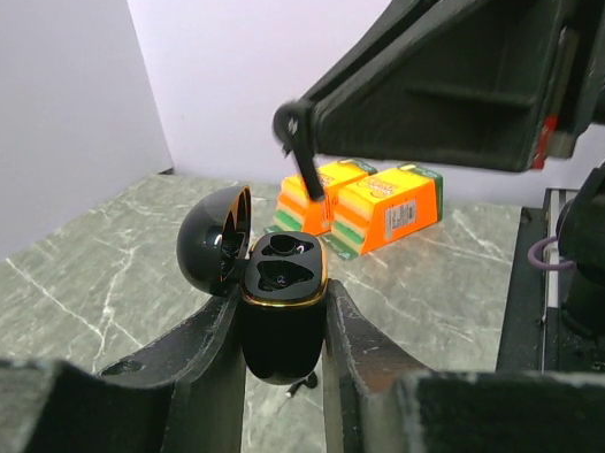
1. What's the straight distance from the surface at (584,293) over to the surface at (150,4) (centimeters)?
79.4
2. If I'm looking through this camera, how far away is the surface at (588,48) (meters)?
0.152
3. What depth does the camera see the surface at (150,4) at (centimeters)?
79.3
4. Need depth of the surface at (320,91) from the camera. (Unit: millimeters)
145
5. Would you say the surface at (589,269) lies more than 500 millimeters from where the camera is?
no
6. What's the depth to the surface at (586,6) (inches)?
6.0
